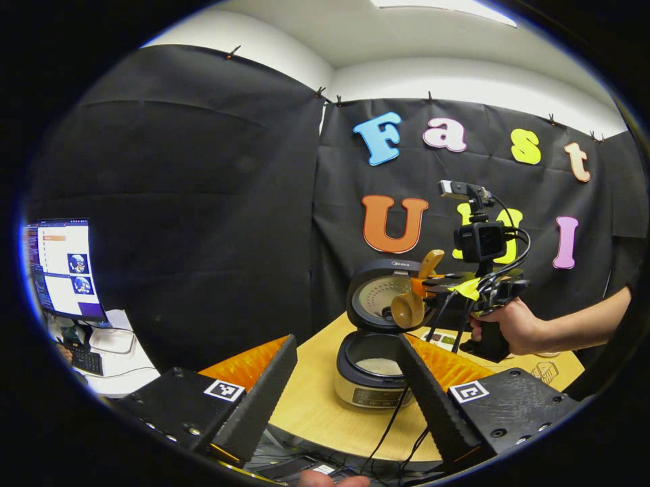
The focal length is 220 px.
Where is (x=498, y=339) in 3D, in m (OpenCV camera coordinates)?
(0.211, 0.138, 0.179)

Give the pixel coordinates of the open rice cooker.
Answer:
[372, 368]

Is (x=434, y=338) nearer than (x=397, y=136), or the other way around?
(x=434, y=338)

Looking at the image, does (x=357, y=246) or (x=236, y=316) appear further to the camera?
(x=357, y=246)

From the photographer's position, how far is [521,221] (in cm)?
68.3

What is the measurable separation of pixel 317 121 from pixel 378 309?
1067 mm

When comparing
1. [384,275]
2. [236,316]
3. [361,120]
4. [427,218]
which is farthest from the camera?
[361,120]

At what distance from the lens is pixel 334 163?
1.038m

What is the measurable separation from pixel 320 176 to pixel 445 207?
2.077 feet

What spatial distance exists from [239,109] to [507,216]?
1279 millimetres

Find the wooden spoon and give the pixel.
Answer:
[412, 302]

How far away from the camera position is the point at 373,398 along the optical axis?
309 millimetres

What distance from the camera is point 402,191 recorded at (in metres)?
0.946

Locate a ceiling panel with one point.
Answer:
(445, 9)

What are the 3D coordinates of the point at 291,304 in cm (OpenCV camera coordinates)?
(-17.1, 34.0, 102.1)

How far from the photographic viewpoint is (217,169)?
2.237ft

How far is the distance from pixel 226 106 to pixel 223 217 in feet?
1.669

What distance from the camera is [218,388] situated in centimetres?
6.2

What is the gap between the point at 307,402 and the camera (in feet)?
1.215

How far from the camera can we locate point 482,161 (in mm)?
752
